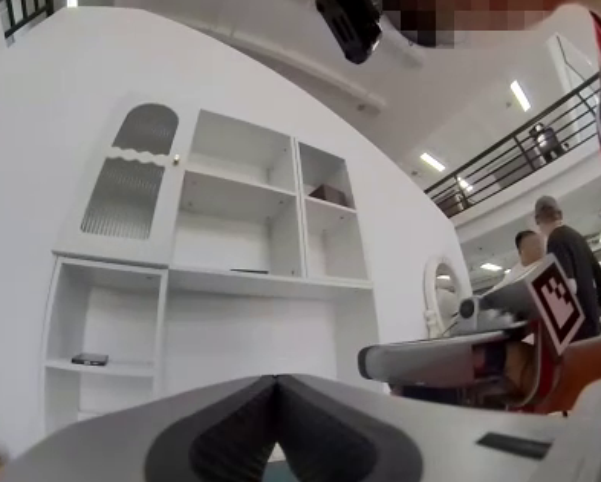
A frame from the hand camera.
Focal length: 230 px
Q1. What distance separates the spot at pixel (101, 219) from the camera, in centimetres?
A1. 44.3 cm

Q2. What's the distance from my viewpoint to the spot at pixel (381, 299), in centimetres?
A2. 120.4 cm

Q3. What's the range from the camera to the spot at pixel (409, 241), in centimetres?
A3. 158.1 cm

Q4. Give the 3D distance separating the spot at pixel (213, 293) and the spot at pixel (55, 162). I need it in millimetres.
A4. 860 mm

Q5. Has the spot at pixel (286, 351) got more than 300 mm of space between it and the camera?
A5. yes

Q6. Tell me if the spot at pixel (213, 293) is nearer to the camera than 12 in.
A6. no

